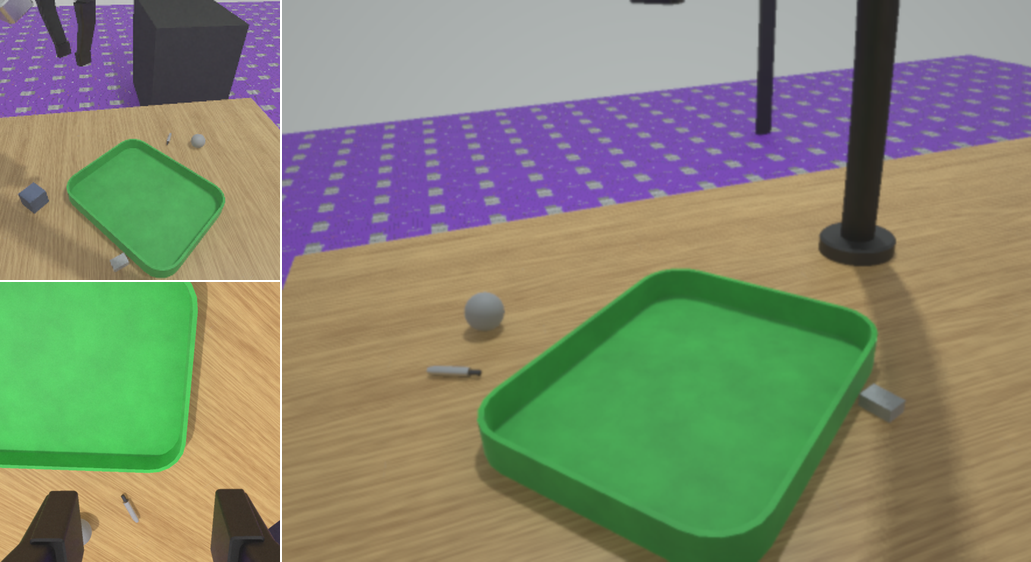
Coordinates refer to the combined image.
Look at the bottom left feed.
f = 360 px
Operator: Estimate the camera's range to point (130,450). Tell me briefly.
Robot: 0.473 meters or so.
Operator: Answer this for the image: the tray at pixel (75,374) closer to the camera than the plug at pixel (130,509)? Write 1 for yes and 0 for no.
Robot: 1
Operator: Which lies at the greater depth: point (179,341) or point (106,482)? Tell me briefly.
Robot: Point (106,482), by depth.
Operator: Would point (77,473) be more than 1.2 meters from the camera in this shot? Write 1 for yes and 0 for no.
Robot: 0
Operator: Compare the depth of point (150,411) and point (141,295); which is closer to the camera? Tell me briefly.
Robot: Point (141,295) is closer.
Operator: Please report the distance between the lens and point (87,492). Tell me briefly.
Robot: The depth is 0.510 meters.
Operator: need distance the plug at pixel (130,509) to the tray at pixel (75,374)
Tell me briefly.
Robot: That's roughly 0.209 meters.
